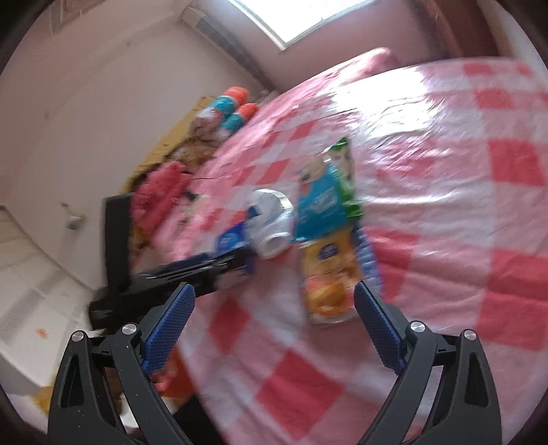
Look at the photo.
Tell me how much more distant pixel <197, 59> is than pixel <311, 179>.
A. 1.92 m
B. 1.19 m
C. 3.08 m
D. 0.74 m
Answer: A
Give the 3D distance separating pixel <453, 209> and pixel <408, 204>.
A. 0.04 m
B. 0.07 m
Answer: A
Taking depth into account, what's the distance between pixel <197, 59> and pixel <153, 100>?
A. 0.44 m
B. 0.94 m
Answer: B
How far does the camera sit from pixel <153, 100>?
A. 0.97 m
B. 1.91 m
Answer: B
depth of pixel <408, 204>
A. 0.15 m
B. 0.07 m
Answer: A
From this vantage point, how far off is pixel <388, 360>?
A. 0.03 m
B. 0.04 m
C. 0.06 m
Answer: C
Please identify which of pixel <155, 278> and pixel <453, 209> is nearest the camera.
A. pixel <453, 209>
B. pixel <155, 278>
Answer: A
